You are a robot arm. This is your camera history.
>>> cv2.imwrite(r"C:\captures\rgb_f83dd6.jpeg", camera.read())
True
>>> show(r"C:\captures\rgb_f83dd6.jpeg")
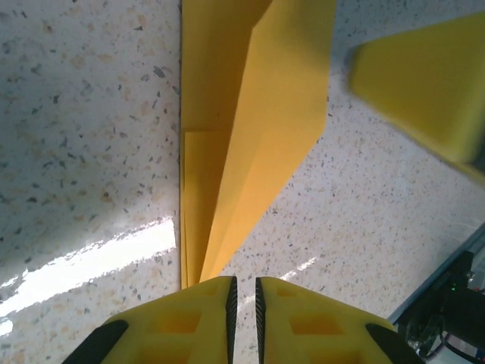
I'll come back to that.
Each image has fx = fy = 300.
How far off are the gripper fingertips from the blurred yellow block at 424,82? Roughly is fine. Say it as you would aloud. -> Eight centimetres.
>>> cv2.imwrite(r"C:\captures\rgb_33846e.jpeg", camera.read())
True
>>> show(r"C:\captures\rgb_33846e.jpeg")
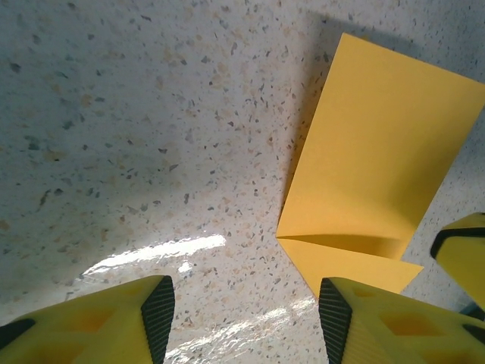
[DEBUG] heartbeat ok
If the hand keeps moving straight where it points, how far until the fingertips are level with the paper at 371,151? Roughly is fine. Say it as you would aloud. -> Eight centimetres.
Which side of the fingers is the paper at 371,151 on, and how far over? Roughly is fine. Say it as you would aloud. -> Right by six centimetres.
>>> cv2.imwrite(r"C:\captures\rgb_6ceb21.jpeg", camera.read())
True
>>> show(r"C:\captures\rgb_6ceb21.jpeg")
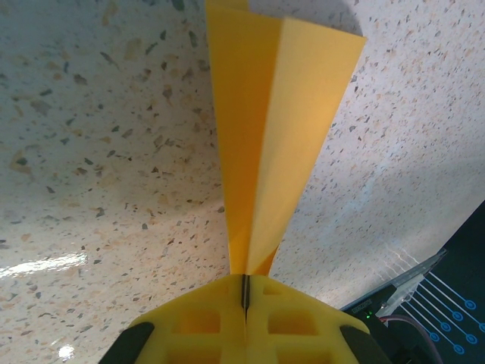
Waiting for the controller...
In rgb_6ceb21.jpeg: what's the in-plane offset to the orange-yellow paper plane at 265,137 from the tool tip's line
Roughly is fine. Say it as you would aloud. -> Right by one centimetre, then up by four centimetres.
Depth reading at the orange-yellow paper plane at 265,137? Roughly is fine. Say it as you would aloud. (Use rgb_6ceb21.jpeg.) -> Nine centimetres.
